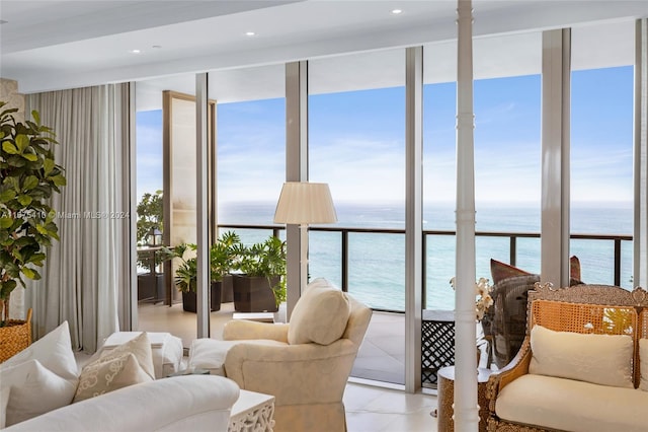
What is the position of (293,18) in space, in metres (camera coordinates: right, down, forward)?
(-0.20, -1.27, 3.82)

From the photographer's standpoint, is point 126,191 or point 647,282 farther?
point 126,191

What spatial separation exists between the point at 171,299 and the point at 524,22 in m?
3.69

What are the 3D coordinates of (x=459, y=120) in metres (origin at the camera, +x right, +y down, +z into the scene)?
(0.36, -0.25, 1.57)

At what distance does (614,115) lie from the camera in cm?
365

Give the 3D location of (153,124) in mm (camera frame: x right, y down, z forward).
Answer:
(-1561, -838, 5434)

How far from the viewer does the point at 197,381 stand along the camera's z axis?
6.28 feet

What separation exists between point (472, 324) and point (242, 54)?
3702 mm

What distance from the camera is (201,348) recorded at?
138 inches

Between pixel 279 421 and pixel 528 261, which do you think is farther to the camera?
pixel 528 261

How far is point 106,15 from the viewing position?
423cm

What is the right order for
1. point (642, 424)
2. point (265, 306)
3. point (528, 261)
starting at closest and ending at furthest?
1. point (642, 424)
2. point (528, 261)
3. point (265, 306)

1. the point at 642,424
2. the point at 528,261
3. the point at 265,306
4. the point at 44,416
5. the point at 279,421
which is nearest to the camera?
the point at 44,416

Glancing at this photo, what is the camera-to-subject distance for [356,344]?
335 cm

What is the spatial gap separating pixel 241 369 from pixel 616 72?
2849 mm

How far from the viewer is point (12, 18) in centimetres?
441

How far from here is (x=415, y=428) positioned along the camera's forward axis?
11.7ft

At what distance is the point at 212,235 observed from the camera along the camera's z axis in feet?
16.9

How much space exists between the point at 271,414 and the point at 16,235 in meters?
3.47

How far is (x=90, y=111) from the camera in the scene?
5559mm

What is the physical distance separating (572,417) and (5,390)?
239 cm

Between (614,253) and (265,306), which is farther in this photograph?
(265,306)

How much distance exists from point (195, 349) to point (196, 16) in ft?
6.93
